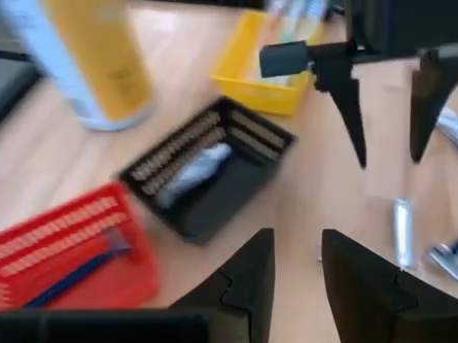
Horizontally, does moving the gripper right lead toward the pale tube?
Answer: No
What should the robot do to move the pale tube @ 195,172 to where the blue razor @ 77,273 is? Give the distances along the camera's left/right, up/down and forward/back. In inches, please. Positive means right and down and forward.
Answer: -4.1, 3.9, -1.6
